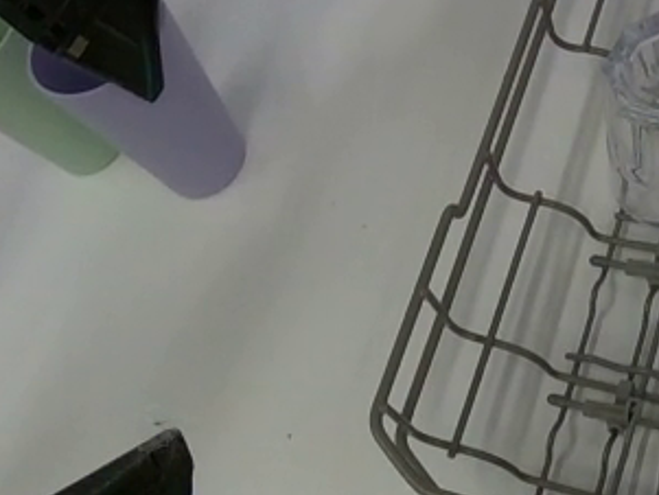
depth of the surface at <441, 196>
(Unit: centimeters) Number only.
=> 52.5
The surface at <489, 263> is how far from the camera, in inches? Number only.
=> 19.4
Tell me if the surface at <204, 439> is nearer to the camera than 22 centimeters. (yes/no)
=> No
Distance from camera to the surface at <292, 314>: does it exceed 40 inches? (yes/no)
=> No
